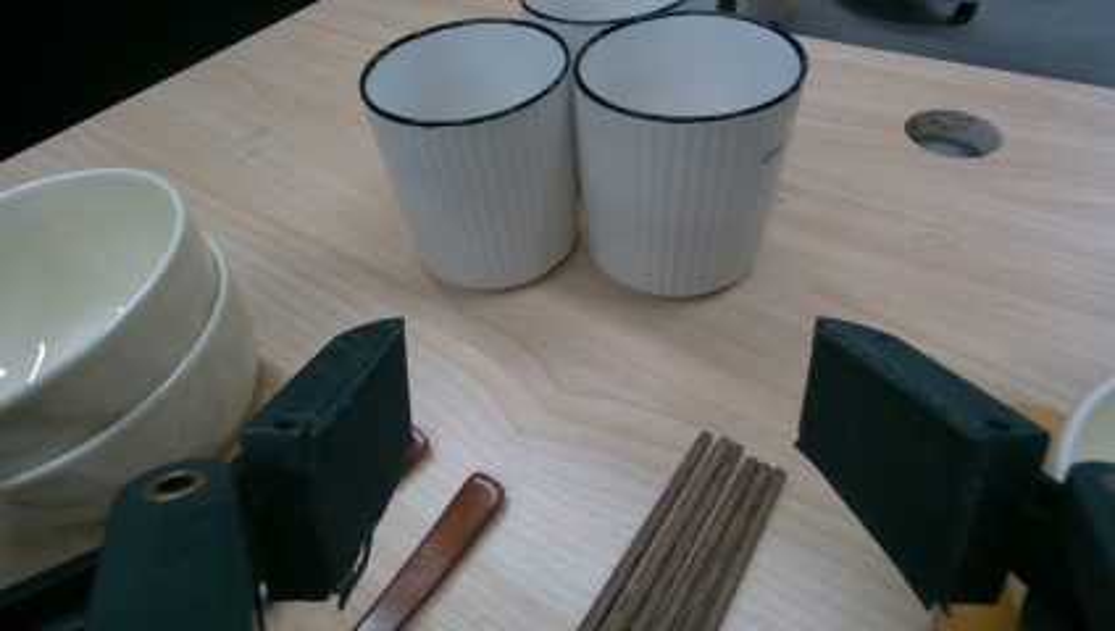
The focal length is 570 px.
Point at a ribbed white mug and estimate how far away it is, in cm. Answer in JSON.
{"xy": [466, 90], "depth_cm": 27.2}
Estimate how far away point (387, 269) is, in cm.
29.7
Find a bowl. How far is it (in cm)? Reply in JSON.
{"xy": [106, 261], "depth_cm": 23.0}
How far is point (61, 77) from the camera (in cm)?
106.6
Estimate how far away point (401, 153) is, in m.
0.222
